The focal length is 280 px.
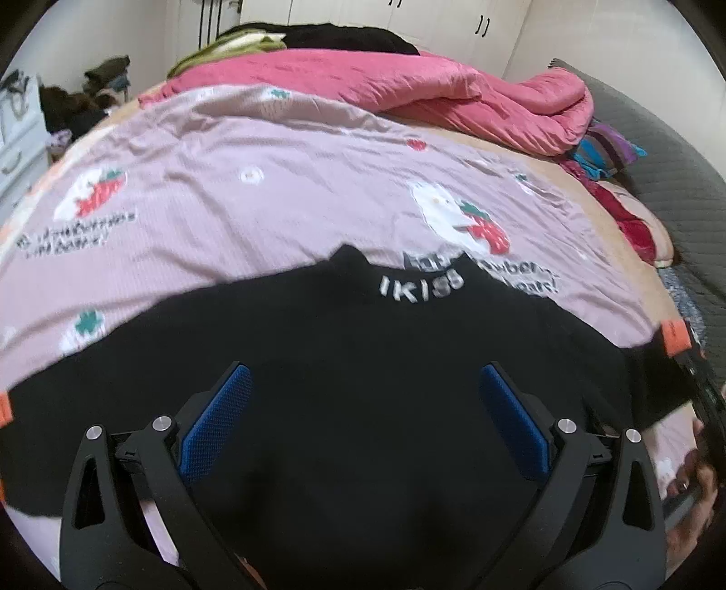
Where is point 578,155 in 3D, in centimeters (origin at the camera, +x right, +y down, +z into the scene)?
(98.1, -60.7, 87.9)

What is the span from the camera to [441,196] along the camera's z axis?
15.86 inches

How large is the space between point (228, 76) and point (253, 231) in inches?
21.15

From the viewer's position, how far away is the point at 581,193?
75.5 cm

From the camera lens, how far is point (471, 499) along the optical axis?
14.8 centimetres

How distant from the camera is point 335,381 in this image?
7.61 inches

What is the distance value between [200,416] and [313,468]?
0.10 metres

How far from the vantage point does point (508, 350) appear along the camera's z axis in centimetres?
24.2

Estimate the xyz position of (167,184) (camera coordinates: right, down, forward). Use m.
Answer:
(-0.256, -0.137, 0.283)

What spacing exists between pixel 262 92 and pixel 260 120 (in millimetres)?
54

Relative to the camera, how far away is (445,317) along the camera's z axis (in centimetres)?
25.5

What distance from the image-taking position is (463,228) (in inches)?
14.38

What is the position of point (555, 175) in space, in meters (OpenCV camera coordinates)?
(0.688, -0.405, 0.765)

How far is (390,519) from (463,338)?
0.549 ft

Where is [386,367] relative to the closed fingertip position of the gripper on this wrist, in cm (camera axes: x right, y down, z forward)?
(1.9, 2.6, 8.1)

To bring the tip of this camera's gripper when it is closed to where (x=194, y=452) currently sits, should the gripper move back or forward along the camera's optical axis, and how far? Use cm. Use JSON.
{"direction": "back", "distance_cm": 7.0}

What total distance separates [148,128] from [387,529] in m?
0.65

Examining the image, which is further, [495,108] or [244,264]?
[495,108]

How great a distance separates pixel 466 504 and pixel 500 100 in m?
1.10

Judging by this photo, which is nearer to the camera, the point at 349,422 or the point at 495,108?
the point at 349,422

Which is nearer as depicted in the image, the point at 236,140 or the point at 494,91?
the point at 236,140

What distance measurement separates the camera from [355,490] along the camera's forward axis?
0.462 feet

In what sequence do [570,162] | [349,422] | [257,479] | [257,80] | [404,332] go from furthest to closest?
[570,162] → [257,80] → [404,332] → [349,422] → [257,479]

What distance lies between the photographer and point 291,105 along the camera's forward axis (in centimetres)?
41.8

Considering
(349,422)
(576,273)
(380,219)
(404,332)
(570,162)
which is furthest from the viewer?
(570,162)

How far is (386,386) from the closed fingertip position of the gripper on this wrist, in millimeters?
82

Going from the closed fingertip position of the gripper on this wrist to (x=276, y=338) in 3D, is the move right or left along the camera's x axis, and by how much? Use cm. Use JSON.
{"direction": "left", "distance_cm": 6.5}
